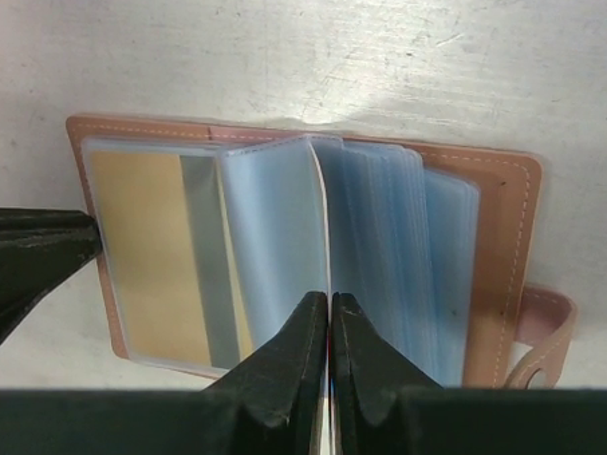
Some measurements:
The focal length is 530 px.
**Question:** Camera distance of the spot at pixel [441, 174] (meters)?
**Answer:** 0.15 m

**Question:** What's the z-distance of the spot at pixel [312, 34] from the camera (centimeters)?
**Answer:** 15 cm

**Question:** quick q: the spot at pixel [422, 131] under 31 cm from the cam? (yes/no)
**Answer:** yes

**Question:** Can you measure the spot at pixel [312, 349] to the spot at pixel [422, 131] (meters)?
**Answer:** 0.08 m

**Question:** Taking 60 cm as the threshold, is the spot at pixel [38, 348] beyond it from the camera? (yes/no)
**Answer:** no

